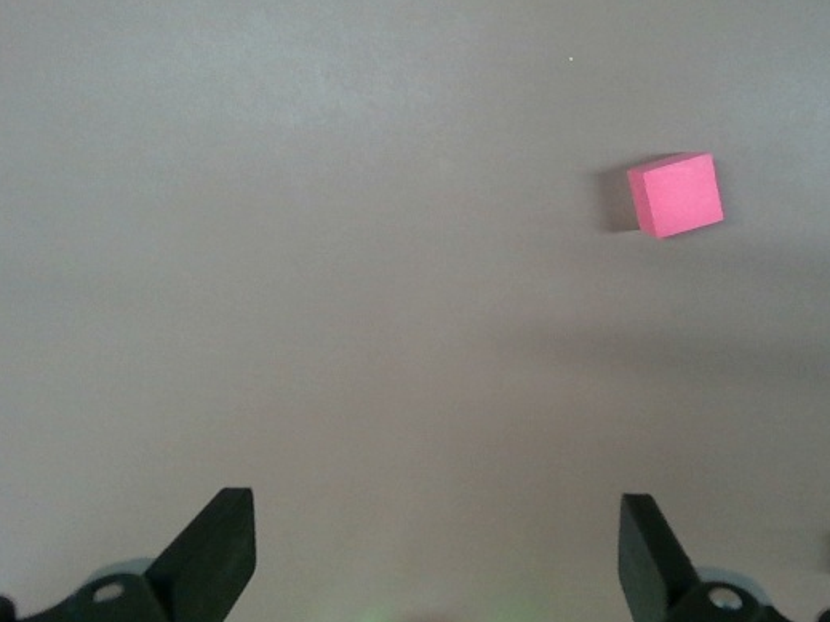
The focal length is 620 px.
<question>Does the pink block @ (675, 192) measure wider than 0.16 m across? Yes or no?</question>
<answer>No.</answer>
